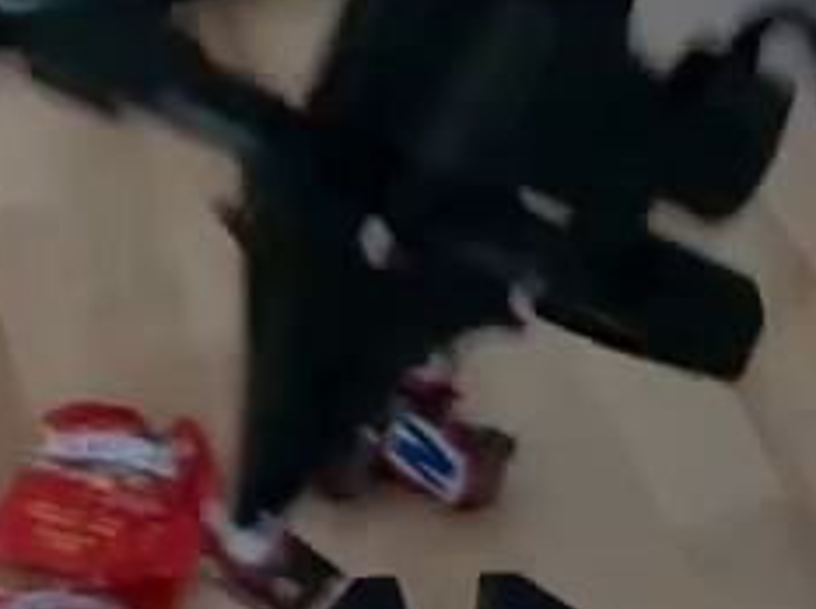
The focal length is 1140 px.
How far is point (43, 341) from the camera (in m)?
0.459
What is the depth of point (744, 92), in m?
0.212
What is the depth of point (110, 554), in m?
0.384
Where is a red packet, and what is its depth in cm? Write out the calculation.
Location: (96, 516)
Edges: (16, 476), (198, 512)
Apparent span = √((198 - 16)² + (512 - 476)²) = 186 px
Physical span ≈ 6.7 cm
Distance = focal length × physical span / apparent span = 1140 × 6.7 / 186 = 41.1 cm
